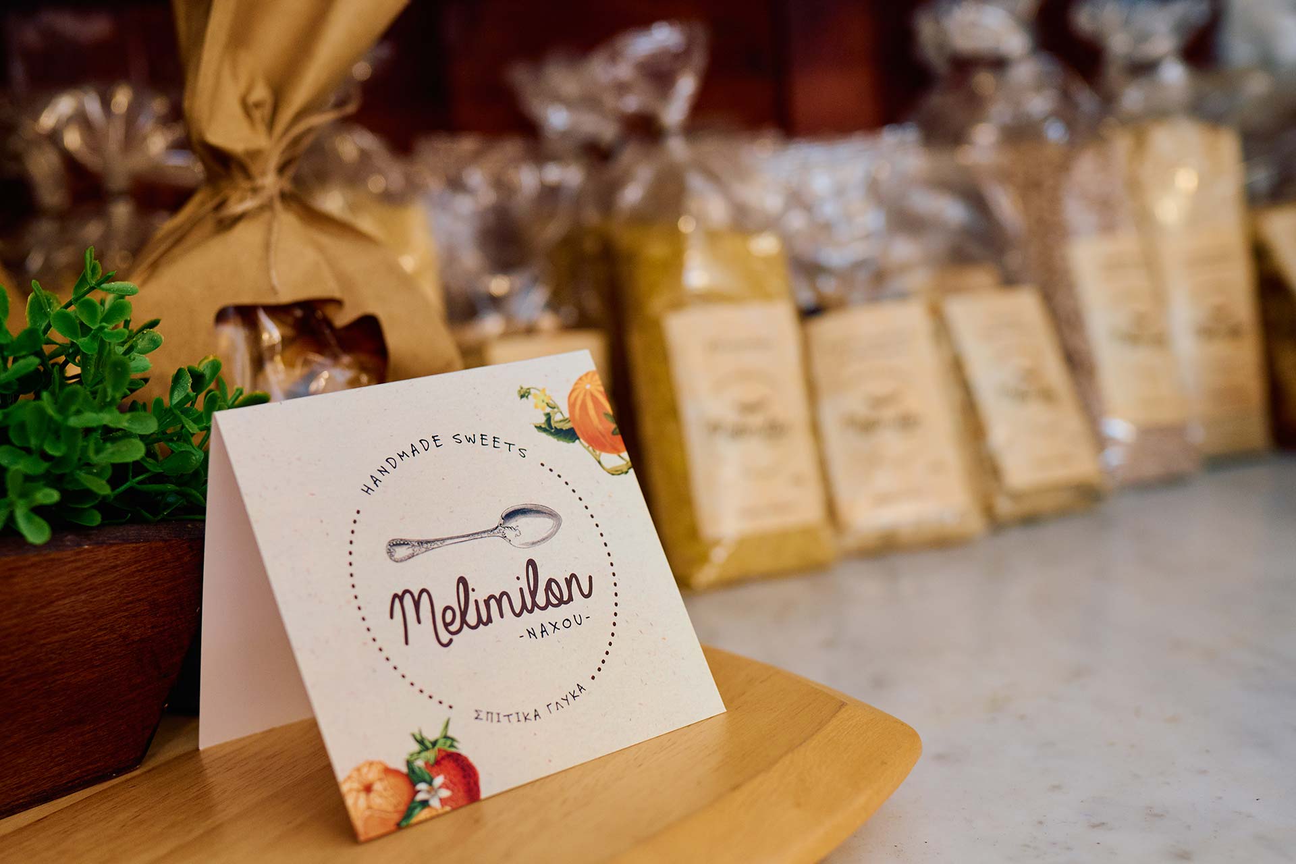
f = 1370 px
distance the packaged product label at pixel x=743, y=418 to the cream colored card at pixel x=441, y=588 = 26.6 cm.
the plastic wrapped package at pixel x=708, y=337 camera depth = 59.3 cm.
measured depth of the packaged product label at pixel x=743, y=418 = 59.6 cm.
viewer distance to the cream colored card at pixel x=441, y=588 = 35.2 cm.
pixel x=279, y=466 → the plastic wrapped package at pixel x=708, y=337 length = 27.7 cm.
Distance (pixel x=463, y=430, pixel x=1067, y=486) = 38.7 cm.
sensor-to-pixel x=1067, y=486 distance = 66.1 cm.
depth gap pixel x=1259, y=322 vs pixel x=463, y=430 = 40.0 cm.
